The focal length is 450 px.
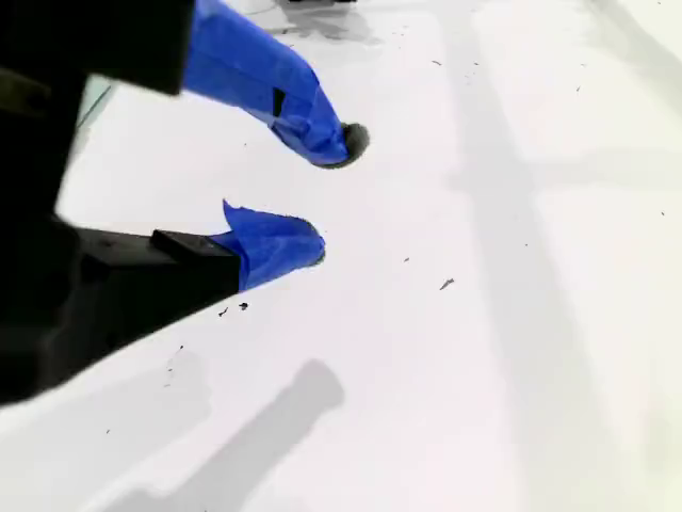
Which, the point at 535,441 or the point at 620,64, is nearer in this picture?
the point at 535,441

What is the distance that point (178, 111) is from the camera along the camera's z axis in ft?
0.862

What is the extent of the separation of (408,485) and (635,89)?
31.7 cm

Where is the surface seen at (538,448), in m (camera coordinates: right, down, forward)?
(0.045, 0.058, 0.122)

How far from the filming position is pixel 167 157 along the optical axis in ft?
0.740

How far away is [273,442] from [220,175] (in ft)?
0.451

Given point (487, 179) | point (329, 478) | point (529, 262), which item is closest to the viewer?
point (329, 478)

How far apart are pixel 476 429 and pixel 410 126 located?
0.609 feet

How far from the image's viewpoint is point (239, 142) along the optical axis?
0.238 m

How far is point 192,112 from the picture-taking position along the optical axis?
0.262 m

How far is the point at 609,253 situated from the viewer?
181mm

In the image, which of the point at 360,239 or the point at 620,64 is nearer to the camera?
the point at 360,239

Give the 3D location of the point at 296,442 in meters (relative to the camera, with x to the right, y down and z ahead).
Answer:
(-0.018, 0.057, 0.122)

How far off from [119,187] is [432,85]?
20.7 cm

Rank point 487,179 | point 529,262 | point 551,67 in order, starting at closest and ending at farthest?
1. point 529,262
2. point 487,179
3. point 551,67

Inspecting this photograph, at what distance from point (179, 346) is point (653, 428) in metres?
0.139

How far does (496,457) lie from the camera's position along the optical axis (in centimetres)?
12.1

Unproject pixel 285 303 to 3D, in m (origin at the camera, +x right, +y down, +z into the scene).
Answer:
(-0.028, 0.022, 0.159)

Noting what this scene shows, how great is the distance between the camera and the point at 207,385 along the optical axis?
135mm

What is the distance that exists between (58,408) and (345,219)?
4.60 inches

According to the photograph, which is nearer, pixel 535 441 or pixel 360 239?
pixel 535 441

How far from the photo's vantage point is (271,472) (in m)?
0.117

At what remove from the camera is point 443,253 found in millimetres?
179
